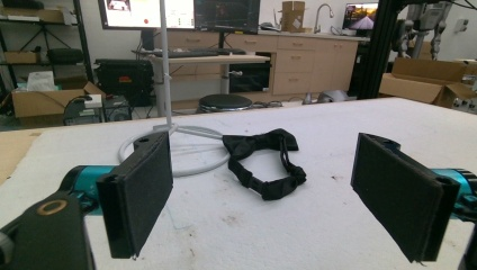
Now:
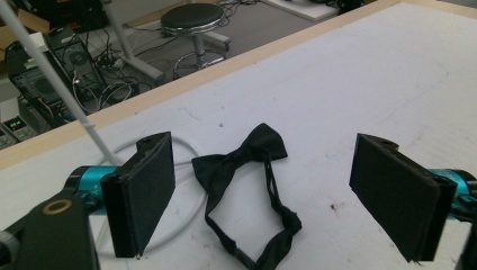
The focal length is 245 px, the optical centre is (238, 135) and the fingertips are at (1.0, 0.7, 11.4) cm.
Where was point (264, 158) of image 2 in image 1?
[280, 139]
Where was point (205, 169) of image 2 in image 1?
[232, 141]
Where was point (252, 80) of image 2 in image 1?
[274, 115]
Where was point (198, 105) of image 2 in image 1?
[230, 120]
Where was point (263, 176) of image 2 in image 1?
[278, 154]
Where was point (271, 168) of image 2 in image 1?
[285, 148]
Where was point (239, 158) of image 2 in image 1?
[260, 140]
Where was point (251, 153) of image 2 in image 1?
[269, 139]
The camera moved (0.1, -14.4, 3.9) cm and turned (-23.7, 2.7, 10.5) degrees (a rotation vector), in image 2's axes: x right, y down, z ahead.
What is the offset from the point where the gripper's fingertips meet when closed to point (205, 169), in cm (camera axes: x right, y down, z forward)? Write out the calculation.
Same point in image 1: (232, 141)
Lens distortion: small
Corrected for the turn = (232, 141) rotated by (23.7, -2.7, -10.5) degrees = (211, 37)
Parallax in y = 37 − 169 = -132 px
Pixels from centre = 37 − 135 = -98 px
Depth = (focal length × move down − pixels from centre × move ahead) / parallax = (245 × (-14.4) − (-98) × 3.9) / (-132) = (-3528 − (-382.2)) / (-132) = -3145.8 / (-132) = 23.8 cm
Right of the camera = (x − centre x) × depth / focal length = (205 − 238) × 23.8 / 245 = -3.2 cm
Down from the camera = (y − centre y) × depth / focal length = (169 − 135) × 23.8 / 245 = 3.3 cm
Offset = (right, down, depth) − fingertips = (-3.2, 3.3, 23.8) − (1.0, 0.7, 11.4) = (-4.2, 2.6, 12.4) cm
Between the fingers? no
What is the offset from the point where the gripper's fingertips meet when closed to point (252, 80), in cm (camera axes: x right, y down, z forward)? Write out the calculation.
Same point in image 1: (274, 115)
Lens distortion: small
Corrected for the turn = (274, 115) rotated by (23.7, -2.7, -10.5) degrees = (251, -3)
Parallax in y = -3 − 80 = -83 px
Pixels from centre = -3 − 135 = -138 px
Depth = (focal length × move down − pixels from centre × move ahead) / parallax = (245 × (-14.4) − (-138) × 3.9) / (-83) = (-3528 − (-538.2)) / (-83) = -2989.8 / (-83) = 36.0 cm
Right of the camera = (x − centre x) × depth / focal length = (252 − 238) × 36.0 / 245 = 2.1 cm
Down from the camera = (y − centre y) × depth / focal length = (80 − 135) × 36.0 / 245 = -8.1 cm
Offset = (right, down, depth) − fingertips = (2.1, -8.1, 36.0) − (1.0, 0.7, 11.4) = (1.1, -8.8, 24.6) cm
Between the fingers? no
